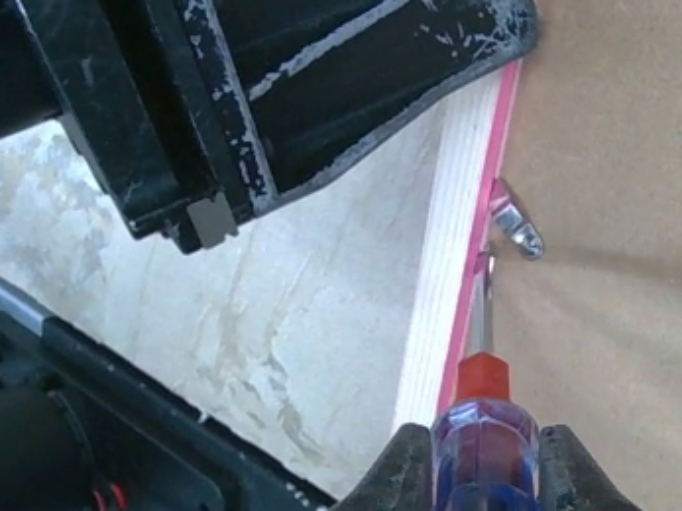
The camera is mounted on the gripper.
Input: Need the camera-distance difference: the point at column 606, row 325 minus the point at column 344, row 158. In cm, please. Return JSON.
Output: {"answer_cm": 3.7}
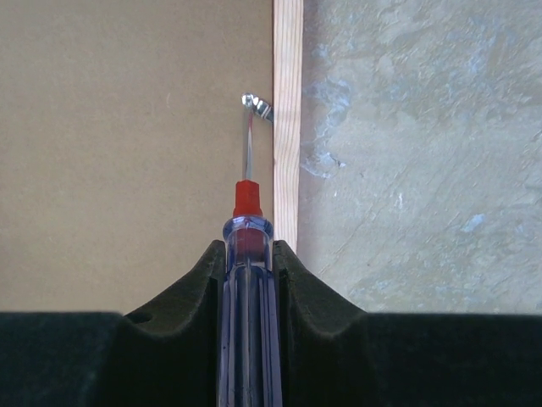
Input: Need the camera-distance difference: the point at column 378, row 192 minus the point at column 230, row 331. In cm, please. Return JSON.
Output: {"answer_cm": 13.1}
